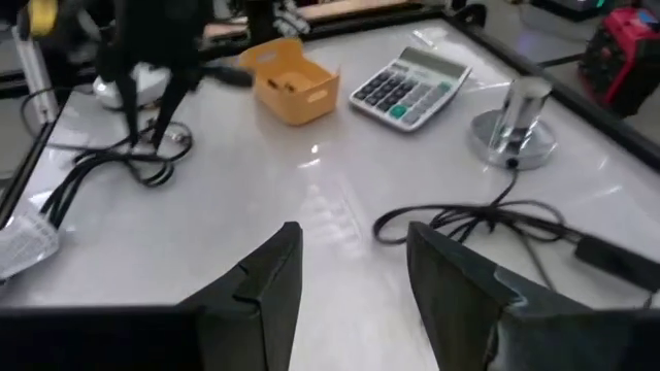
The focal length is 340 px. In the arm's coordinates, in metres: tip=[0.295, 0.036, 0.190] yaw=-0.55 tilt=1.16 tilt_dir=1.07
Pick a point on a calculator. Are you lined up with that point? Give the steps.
Calculator: pixel (410, 88)
Going straight down, the gripper lands: below the picture
Error right in the picture ~ 0.090 m
Error up in the picture ~ 0.380 m
Picture right, in the arm's axes = (cos(yaw), sin(yaw)) = (cos(-0.55), sin(-0.55)) = (0.853, -0.523)
Picture up, in the arm's axes = (-sin(yaw), cos(yaw)) = (0.523, 0.853)
Move = error right * picture right + error up * picture up = 0.090 * (0.853, -0.523) + 0.380 * (0.523, 0.853) = (0.276, 0.277) m
New position = tip + move = (0.295, 0.036) + (0.276, 0.277) = (0.571, 0.313) m
Distance to move = sqrt(0.276**2 + 0.277**2) = 0.391 m
Lined up (within 0.02 m)? 0.391 >= 0.02, so no
